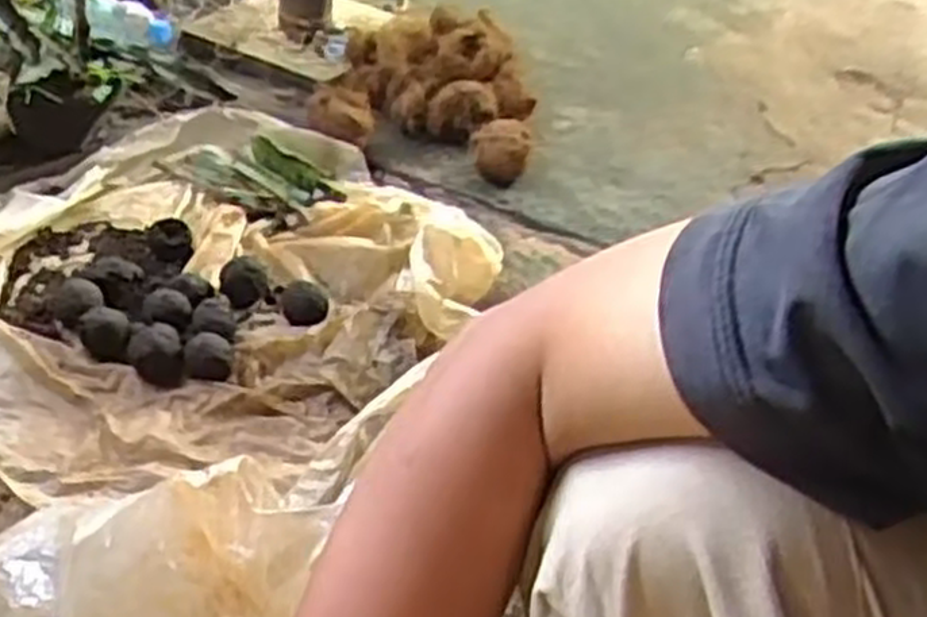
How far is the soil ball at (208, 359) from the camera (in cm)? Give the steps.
Endpoints: (183, 356), (234, 356)
Real span ≈ 5.2 cm
Apparent span = 234 − 183 = 51 px
Focal length ≈ 1030 px
Depth = focal length × real span ÷ apparent span = 1030 × 5.2 ÷ 51 = 105.0 cm
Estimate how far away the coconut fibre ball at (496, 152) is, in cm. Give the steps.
Endpoints: (500, 118), (500, 187)
Real span ≈ 9.1 cm
Apparent span = 187 − 118 = 69 px
Depth = focal length × real span ÷ apparent span = 1030 × 9.1 ÷ 69 = 135.8 cm
